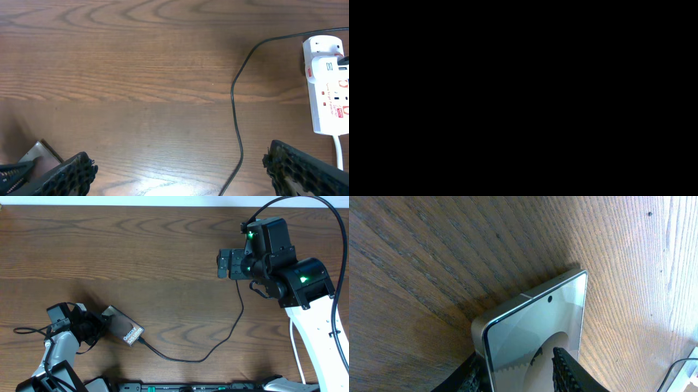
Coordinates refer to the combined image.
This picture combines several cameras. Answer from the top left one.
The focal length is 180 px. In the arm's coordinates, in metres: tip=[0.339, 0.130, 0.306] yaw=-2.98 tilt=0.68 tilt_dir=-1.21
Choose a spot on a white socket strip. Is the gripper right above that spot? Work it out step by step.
White socket strip: at (327, 81)
Where the gripper would land: (195, 145)
Error right in the image: about 0.257 m
Error up in the image: about 0.122 m
Image right, in the arm's axes = (cos(yaw), sin(yaw)) = (cos(-2.98), sin(-2.98)) = (-0.987, -0.161)
Image up, in the arm's axes = (-sin(yaw), cos(yaw)) = (0.161, -0.987)
Move = error right * image right + error up * image up = 0.257 * (-0.987, -0.161) + 0.122 * (0.161, -0.987) = (-0.234, -0.162) m
New position = tip + move = (0.339, 0.130) + (-0.234, -0.162) = (0.105, -0.032) m
Length of the move = sqrt((-0.234)^2 + (-0.162)^2) = 0.285 m
Lined up (within 0.02 m)? 0.285 >= 0.02, so no
